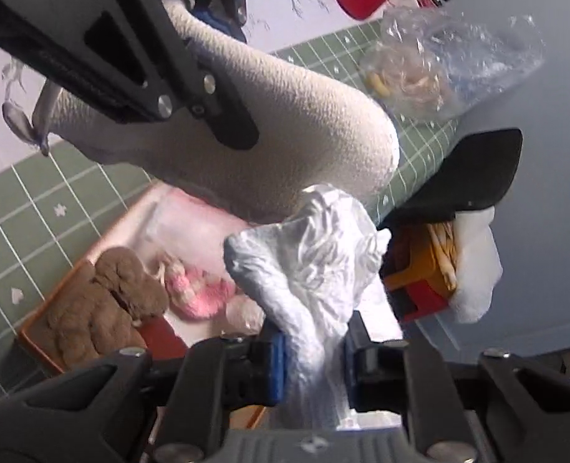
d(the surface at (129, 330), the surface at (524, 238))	1227 mm
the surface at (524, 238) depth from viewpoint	1284 mm
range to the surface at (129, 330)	422 mm
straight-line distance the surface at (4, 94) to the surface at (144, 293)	300 mm
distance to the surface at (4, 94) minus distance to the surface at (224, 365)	375 mm
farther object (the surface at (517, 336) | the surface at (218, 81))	The surface at (517, 336)
